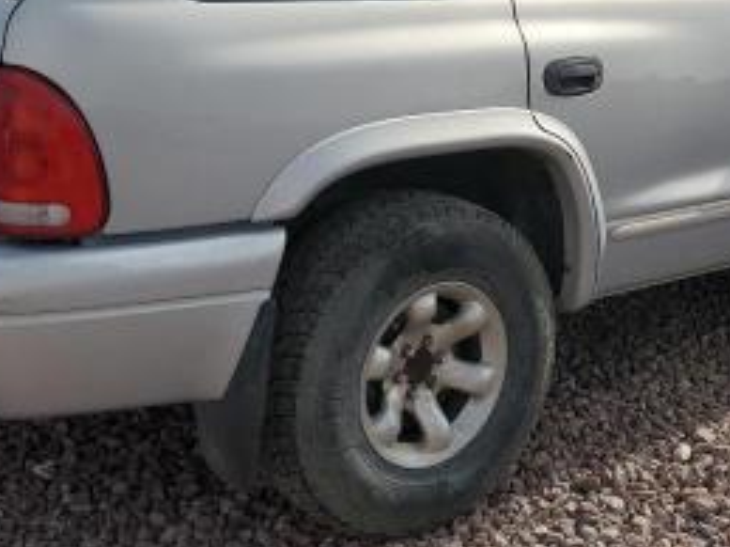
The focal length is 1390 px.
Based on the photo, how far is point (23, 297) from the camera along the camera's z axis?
279 cm

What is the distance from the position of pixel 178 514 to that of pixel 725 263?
1674 millimetres

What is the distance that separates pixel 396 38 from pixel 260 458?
3.27ft

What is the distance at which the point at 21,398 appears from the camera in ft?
9.45

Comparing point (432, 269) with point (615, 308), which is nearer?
point (432, 269)

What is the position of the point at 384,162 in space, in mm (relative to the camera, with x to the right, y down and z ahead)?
(45, -250, 3106)

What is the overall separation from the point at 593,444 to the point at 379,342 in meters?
0.95

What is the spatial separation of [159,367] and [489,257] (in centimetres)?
83

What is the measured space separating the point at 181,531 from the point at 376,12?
1.35 meters

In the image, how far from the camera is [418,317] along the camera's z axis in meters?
3.30

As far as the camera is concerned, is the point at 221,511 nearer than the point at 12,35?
No

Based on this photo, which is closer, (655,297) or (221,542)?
(221,542)

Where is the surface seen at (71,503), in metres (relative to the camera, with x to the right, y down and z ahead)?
(-0.73, 0.57, 3.63)

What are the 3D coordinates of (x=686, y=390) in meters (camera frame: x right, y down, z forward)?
(0.99, 0.36, 4.26)

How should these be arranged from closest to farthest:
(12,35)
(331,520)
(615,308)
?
(12,35) → (331,520) → (615,308)

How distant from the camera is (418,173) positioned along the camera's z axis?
3.35m

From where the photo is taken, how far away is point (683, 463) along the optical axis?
382 centimetres

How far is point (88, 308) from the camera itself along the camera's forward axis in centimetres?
283

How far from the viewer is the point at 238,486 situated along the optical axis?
128 inches

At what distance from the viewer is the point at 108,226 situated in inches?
112

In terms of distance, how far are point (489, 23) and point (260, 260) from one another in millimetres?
817

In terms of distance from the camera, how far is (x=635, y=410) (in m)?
4.14

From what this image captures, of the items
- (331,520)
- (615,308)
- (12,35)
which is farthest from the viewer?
(615,308)
